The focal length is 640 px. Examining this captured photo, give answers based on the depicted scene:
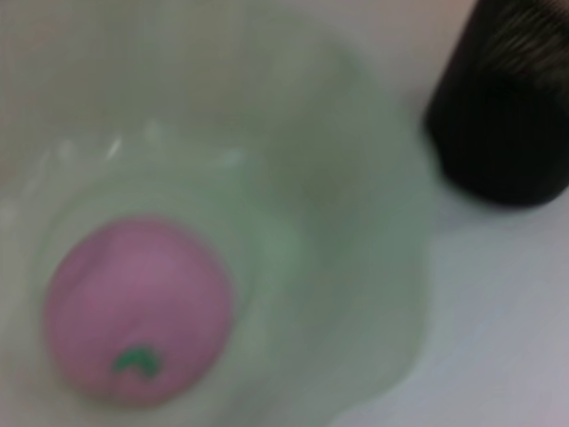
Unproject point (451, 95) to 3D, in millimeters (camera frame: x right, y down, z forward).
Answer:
(72, -51, 281)

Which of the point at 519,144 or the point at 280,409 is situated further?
the point at 519,144

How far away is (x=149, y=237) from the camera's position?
0.738 feet

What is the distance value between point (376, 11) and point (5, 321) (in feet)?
0.801

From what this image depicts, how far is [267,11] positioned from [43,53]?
0.093 m

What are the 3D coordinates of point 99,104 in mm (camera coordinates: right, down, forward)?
(-81, -48, 286)

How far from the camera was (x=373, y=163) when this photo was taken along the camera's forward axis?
0.256 metres

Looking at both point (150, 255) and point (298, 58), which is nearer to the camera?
point (150, 255)

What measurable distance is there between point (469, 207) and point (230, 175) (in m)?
0.112

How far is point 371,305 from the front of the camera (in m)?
0.235

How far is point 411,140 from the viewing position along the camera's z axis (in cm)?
24.9

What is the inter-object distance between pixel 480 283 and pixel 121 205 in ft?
0.527

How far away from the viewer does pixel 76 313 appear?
21.5 cm

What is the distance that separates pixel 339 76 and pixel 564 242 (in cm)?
13.1

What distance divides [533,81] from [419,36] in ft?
0.392

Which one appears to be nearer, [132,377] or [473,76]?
[132,377]

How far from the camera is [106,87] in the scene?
0.284 meters

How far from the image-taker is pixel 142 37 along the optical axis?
0.911 ft

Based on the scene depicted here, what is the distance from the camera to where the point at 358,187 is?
260mm

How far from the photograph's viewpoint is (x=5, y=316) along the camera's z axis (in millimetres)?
253

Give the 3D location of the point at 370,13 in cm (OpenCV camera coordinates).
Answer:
(4.7, -10.9, 35.6)
